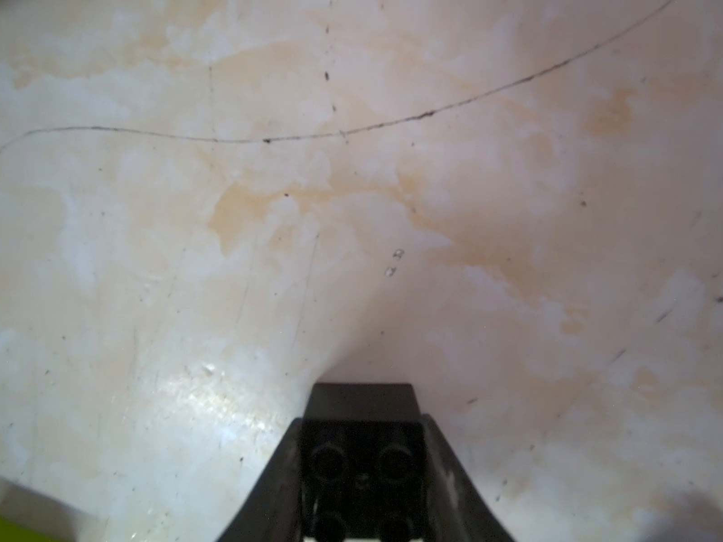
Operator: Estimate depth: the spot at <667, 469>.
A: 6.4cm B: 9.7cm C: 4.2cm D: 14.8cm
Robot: B
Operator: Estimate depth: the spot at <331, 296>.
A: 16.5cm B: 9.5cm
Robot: B
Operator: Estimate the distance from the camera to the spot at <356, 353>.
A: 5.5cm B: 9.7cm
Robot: B
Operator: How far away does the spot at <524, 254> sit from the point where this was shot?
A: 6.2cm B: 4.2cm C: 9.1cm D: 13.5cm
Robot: C
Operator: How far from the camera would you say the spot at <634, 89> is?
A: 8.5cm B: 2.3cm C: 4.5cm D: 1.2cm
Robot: A
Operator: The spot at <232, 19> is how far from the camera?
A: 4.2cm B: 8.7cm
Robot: B
